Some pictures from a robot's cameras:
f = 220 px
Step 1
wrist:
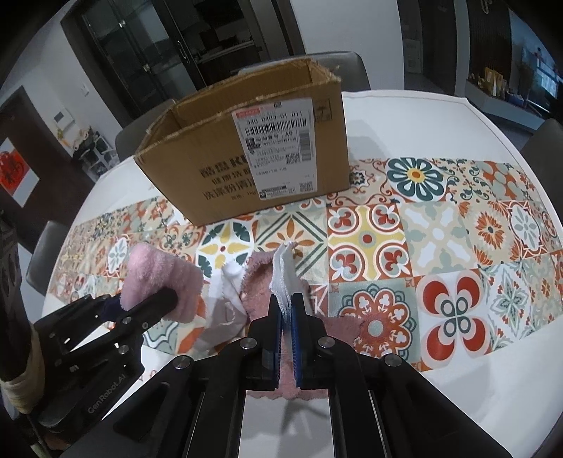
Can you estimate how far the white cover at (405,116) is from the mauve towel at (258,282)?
422 mm
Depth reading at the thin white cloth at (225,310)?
Approximately 213 mm.
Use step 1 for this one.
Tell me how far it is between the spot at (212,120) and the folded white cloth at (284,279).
Roughly 154 mm in a straight line.
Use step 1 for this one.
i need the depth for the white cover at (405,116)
The camera is 339 mm from the white cover at (405,116).
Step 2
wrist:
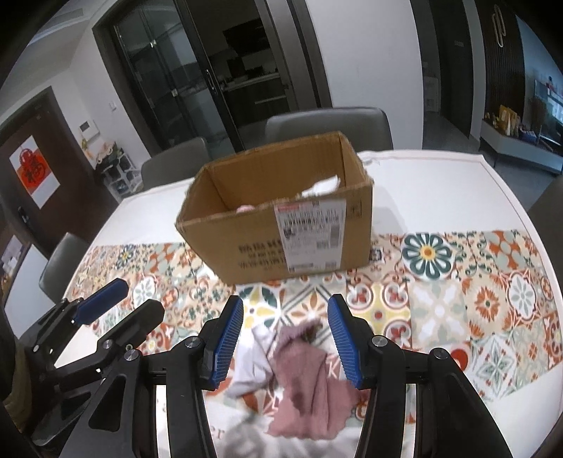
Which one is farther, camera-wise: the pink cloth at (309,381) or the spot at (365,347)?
The more distant is the pink cloth at (309,381).
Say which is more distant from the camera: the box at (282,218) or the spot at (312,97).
The spot at (312,97), it's more distant.
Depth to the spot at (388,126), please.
Roughly 473 mm.
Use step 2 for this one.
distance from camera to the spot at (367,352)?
Around 70 mm.
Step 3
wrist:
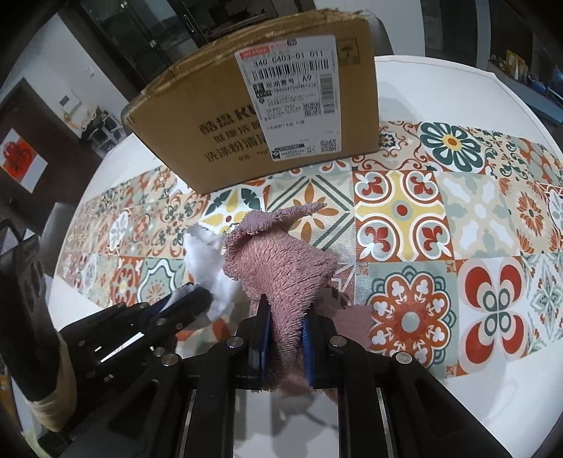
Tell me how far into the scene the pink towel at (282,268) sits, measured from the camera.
About 105 mm from the camera.
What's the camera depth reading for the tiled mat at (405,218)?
172 mm, roughly.
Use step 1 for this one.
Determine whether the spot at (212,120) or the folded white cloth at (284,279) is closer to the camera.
It looks like the folded white cloth at (284,279) is nearer.
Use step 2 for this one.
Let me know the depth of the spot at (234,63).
Around 2590 mm.
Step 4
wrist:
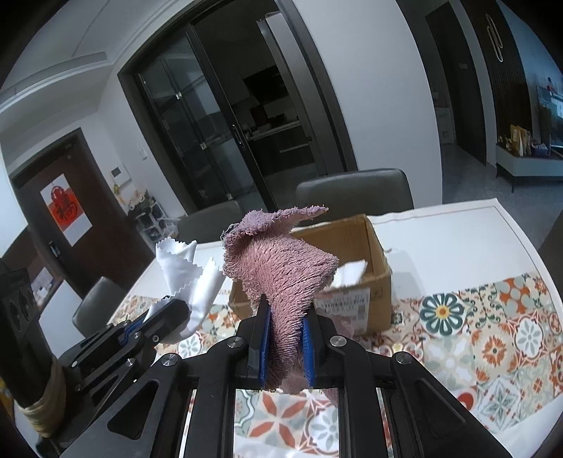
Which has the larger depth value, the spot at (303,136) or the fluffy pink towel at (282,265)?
the spot at (303,136)
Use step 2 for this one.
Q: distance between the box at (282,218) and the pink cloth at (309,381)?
About 183 mm, straight-line.
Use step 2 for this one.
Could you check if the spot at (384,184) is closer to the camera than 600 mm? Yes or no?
Yes
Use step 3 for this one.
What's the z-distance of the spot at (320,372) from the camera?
The spot at (320,372) sits about 66 mm away.
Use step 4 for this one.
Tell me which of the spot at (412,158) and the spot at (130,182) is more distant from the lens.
The spot at (130,182) sits farther back.
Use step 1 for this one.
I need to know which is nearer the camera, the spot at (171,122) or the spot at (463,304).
It's the spot at (463,304).
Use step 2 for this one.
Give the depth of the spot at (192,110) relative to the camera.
Depth: 1333 mm.
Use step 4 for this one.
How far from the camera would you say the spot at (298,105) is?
It's 1329 mm away.
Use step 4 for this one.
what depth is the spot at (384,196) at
The camera is 574 mm from the spot at (384,196).
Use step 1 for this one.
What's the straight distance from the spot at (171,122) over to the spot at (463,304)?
Approximately 456 mm.
